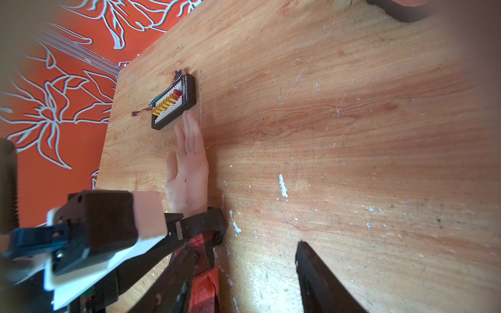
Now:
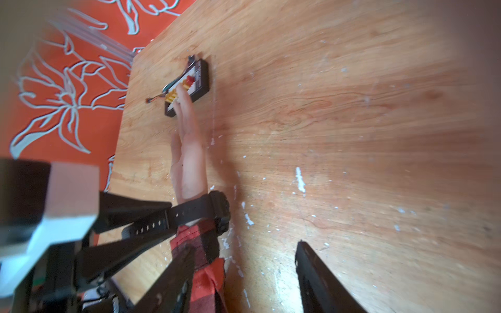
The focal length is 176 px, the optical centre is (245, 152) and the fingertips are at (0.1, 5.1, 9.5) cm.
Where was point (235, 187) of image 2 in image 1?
[222, 196]
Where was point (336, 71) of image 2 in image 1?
[311, 86]
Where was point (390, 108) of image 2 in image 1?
[357, 118]
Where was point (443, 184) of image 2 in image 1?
[402, 183]
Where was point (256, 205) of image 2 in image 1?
[243, 213]
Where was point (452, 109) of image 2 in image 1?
[406, 118]
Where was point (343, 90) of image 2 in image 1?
[317, 103]
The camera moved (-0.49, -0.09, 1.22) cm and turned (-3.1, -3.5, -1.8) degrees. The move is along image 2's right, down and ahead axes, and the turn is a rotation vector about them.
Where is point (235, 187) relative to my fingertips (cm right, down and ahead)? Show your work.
Same point in image 1: (222, 196)
Lens distortion: small
With the camera's turn undone = (222, 196) rotated by (3.1, 3.5, 1.8) degrees = (232, 185)
Shift in x = 232 - 235 = -3 px, too small to triangulate
Depth by eye ≈ 27.0 cm
Right of the camera ≈ -1.5 cm
Down from the camera ≈ 4.9 cm
Offset = (right, down, depth) - fingertips = (-1.5, 4.9, 27.0) - (0.1, 5.1, 9.5) = (-1.6, -0.2, 17.5) cm
Between the fingers? no
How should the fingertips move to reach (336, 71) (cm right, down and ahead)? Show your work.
Same point in image 1: (311, 86)
Lens distortion: small
With the camera's turn undone = (311, 86) rotated by (3.1, 3.5, 1.8) degrees = (328, 75)
Shift in x = 328 - 336 = -8 px, too small to triangulate
Depth by eye ≈ 20.3 cm
Right of the camera ≈ 10.6 cm
Down from the camera ≈ -8.8 cm
Offset = (right, down, depth) - fingertips = (10.6, -8.8, 20.3) - (0.1, 5.1, 9.5) = (10.5, -13.9, 10.8) cm
Between the fingers? no
